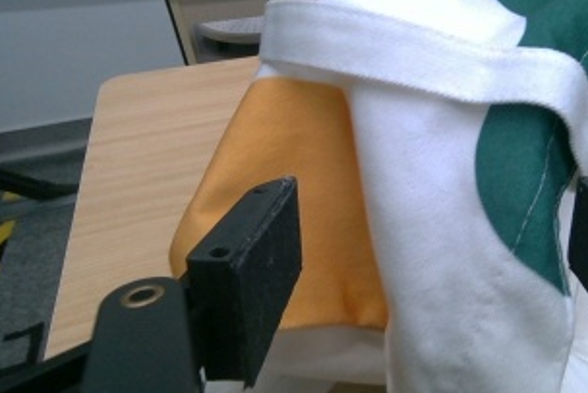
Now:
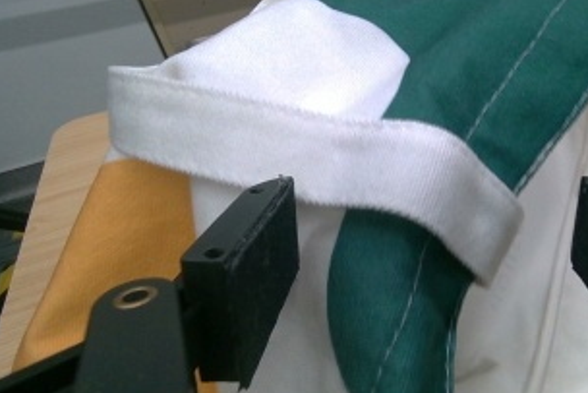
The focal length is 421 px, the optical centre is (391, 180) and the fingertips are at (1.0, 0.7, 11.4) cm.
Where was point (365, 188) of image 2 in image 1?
[516, 90]
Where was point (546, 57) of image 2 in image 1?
out of view
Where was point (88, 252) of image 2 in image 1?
[242, 148]
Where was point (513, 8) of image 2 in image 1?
out of view
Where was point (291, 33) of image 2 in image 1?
out of view
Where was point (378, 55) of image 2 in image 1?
[492, 13]
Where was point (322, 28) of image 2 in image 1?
out of view
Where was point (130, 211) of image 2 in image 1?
[276, 120]
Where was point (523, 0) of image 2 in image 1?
out of view
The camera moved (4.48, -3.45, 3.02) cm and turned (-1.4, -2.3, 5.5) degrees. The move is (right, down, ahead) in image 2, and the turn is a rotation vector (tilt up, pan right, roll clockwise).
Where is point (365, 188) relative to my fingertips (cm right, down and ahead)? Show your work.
In image 1: (516, 90)
Lens distortion: small
With the camera's turn undone = (516, 90) rotated by (1.4, 2.3, -5.5) degrees = (525, 65)
Disparity in x = 525 - 365 = 160 px
Pixels from centre = 525 - 391 = 134 px
Depth = (focal length * move right - pixels from centre * move ahead) / disparity = (421 * 4.48 - 134 * 3.02) / 160 = (1886.08 - 404.68) / 160 = 1481.4 / 160 = 9.3 cm
Right of the camera = (x - centre x) * depth / focal length = (365 - 391) * 9.3 / 421 = -0.6 cm
Down from the camera = (y - centre y) * depth / focal length = (188 - 180) * 9.3 / 421 = 0.2 cm
From the fingertips = (right, down, depth) - fingertips = (-0.6, 0.2, 9.3) - (1.0, 0.7, 11.4) = (-1.6, -0.5, -2.1) cm
Would the fingertips close on that exact spot? maybe
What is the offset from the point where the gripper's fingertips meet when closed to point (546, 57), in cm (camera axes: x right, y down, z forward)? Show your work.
In image 1: out of view, so can't triangulate
Depth ~ 11.9 cm
Right of the camera = (x - centre x) * depth / focal length = (546 - 391) * 11.9 / 421 = 4.4 cm
Down from the camera = (y - centre y) * depth / focal length = (57 - 180) * 11.9 / 421 = -3.5 cm
From the fingertips = (right, down, depth) - fingertips = (4.4, -3.5, 11.9) - (1.0, 0.7, 11.4) = (3.4, -4.2, 0.5) cm
Would the fingertips close on that exact spot? no
